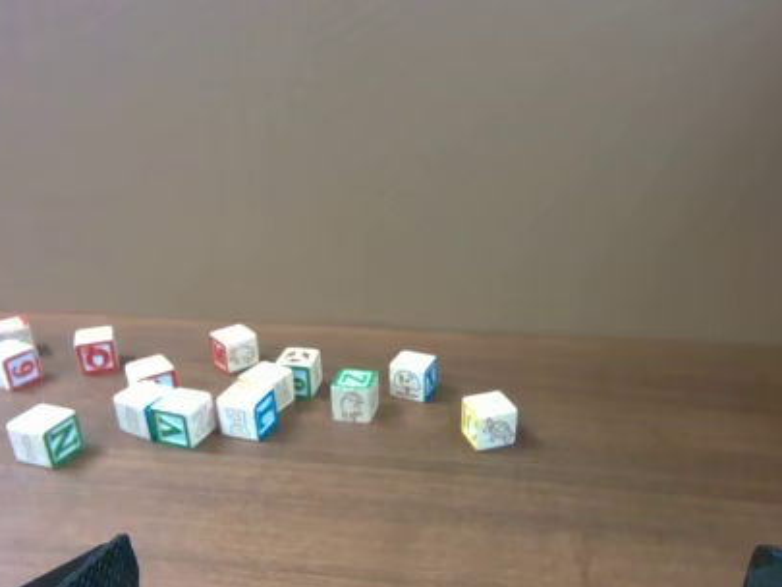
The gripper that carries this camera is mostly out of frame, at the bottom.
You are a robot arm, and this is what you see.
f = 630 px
Q1. fingertips to the small pale cube at (45, 431), forward component along the tool axis only? Measure in centimeters.
A1. 27.4 centimeters.

Q2. Does the small pale cube at (45, 431) sit on the left-hand side of the gripper in this picture?
A2. Yes.

